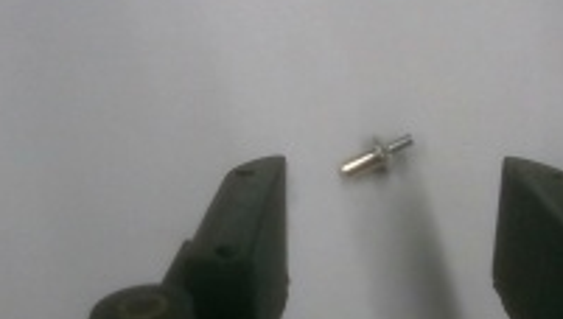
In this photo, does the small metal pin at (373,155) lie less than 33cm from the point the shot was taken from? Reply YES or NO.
YES.
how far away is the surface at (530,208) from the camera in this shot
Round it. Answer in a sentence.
Relative to the camera, the surface at (530,208) sits at a depth of 8cm.
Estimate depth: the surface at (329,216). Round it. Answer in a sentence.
From where the picture was taken, the surface at (329,216) is about 14cm away.
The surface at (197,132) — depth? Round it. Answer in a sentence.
The surface at (197,132) sits 15cm from the camera.
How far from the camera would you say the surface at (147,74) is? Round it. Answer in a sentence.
From where the picture was taken, the surface at (147,74) is about 15cm away.
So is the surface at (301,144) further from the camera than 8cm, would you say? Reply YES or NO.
YES.
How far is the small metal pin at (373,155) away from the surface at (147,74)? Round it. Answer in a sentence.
The distance from the small metal pin at (373,155) to the surface at (147,74) is 6cm.
